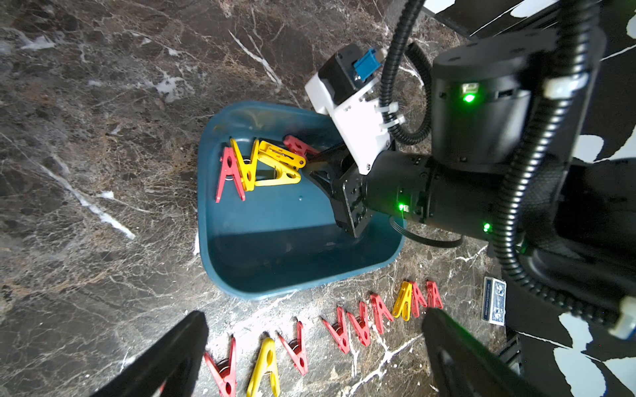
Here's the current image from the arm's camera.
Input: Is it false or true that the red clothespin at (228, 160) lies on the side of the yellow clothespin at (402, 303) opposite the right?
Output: true
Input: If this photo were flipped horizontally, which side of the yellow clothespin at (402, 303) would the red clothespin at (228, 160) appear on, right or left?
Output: right
